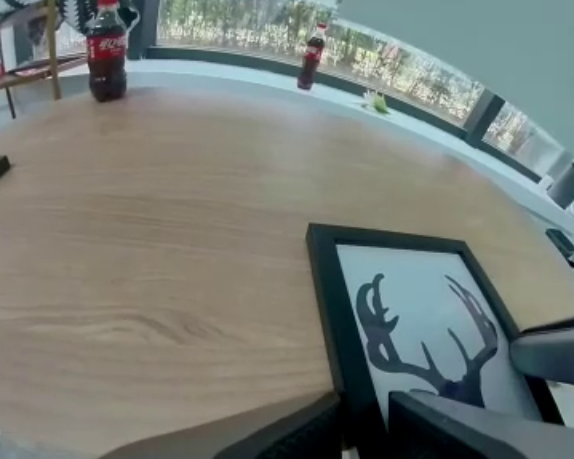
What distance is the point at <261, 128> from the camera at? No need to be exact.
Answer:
0.33 metres
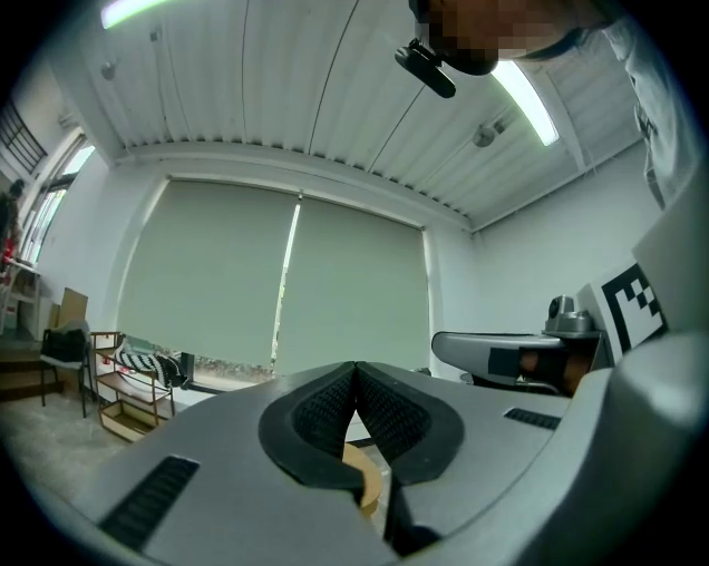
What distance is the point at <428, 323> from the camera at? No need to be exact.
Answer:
2.19 metres
